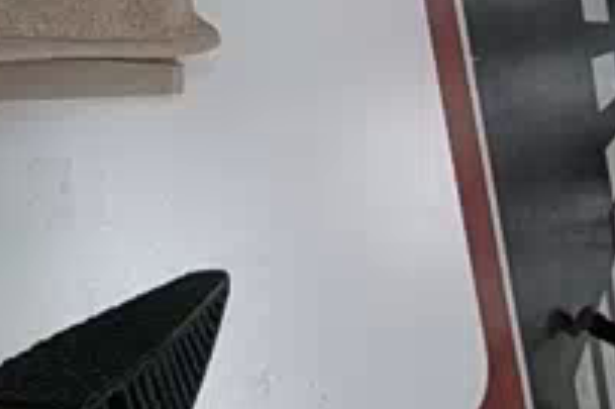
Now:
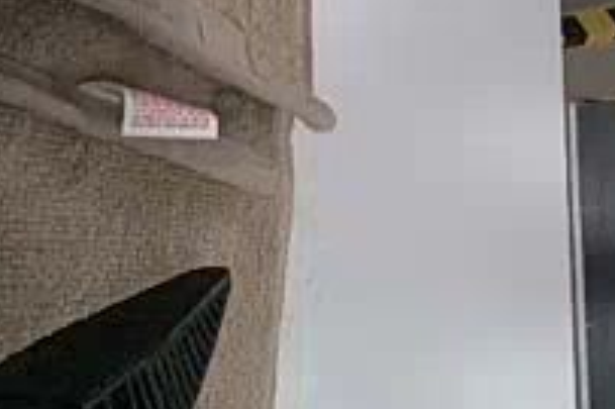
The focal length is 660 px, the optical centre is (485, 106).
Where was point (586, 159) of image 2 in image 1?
out of view
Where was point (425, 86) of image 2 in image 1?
out of view
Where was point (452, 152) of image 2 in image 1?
out of view
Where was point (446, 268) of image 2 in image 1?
out of view
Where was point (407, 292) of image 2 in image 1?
out of view
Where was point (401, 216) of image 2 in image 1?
out of view
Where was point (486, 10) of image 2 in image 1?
out of view
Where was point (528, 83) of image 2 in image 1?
out of view
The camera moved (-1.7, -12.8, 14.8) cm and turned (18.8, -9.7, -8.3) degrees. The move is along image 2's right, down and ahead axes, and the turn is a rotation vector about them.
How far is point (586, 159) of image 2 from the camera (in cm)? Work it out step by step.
Match in image 1: out of view, so can't triangulate
Depth by eye ≈ 340.9 cm
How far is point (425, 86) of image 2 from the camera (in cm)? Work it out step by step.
Match in image 1: out of view, so can't triangulate
Depth by eye ≈ 36.1 cm
